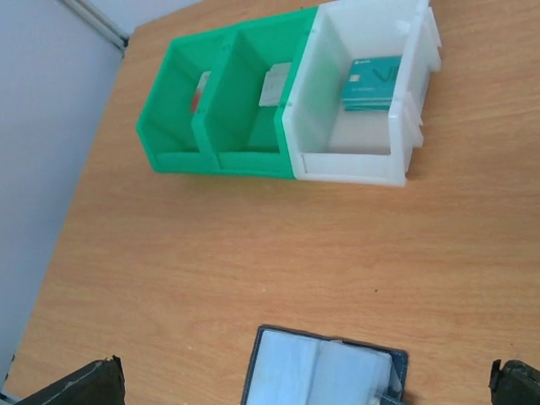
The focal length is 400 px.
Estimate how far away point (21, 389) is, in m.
0.59
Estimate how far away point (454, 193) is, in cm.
36.6
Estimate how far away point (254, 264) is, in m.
0.45
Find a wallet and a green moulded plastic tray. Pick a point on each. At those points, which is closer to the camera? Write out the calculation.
Wallet: at (321, 398), depth ≈ 34.9 cm
Green moulded plastic tray: at (232, 136), depth ≈ 49.5 cm
Compare the depths: 34.9 < 49.5
Answer: wallet
